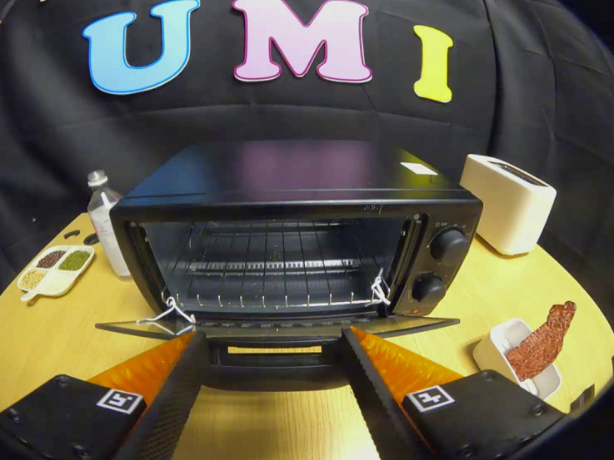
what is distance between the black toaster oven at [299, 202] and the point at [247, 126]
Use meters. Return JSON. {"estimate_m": 0.541}
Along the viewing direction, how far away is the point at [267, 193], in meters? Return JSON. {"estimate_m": 0.201}
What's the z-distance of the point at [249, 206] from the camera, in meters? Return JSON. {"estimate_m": 0.186}
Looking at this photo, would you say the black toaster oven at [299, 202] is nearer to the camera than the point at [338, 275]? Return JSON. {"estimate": true}
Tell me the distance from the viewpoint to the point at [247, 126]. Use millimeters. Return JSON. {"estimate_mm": 632}
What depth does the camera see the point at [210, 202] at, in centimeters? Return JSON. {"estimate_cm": 18.5}
